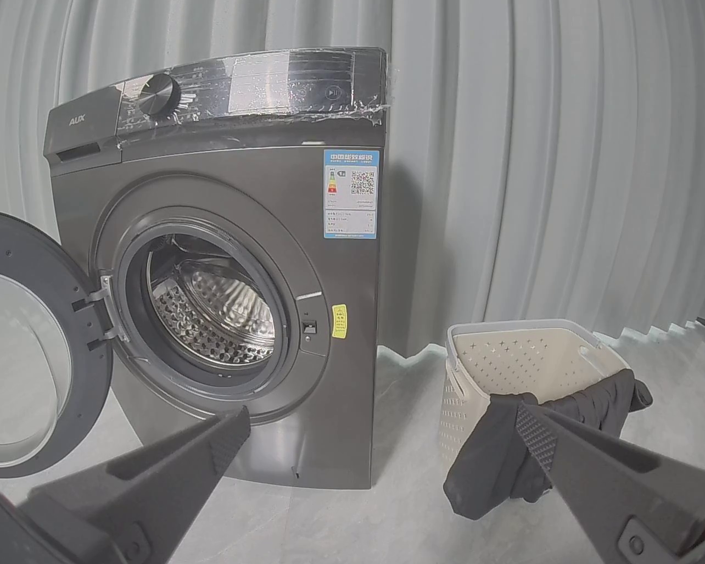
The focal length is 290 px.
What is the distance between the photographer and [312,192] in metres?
0.348

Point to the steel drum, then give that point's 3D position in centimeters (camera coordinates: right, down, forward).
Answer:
(214,313), at (-35.8, 8.3, 70.4)

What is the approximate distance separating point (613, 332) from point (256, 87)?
1644 mm

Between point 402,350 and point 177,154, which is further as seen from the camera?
point 402,350

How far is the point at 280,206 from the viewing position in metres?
0.358

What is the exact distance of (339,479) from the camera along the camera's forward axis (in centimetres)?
57.7

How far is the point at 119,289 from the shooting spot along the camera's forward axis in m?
0.437

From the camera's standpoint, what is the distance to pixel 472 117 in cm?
79.5

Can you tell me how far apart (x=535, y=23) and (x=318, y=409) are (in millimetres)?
1260

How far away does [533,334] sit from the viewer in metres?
0.661

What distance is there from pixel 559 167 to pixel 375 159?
2.966 ft

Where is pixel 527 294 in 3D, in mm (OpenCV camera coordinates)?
(659, 54, 960)

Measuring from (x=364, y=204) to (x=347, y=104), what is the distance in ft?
0.403

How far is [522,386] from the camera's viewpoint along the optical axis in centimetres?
72.0

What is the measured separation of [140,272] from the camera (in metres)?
0.474

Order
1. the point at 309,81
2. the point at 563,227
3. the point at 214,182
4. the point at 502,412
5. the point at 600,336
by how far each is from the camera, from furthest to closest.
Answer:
1. the point at 600,336
2. the point at 563,227
3. the point at 502,412
4. the point at 214,182
5. the point at 309,81

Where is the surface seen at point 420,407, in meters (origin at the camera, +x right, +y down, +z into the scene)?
(0.213, 0.408, 0.865)

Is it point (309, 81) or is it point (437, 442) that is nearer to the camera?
point (309, 81)
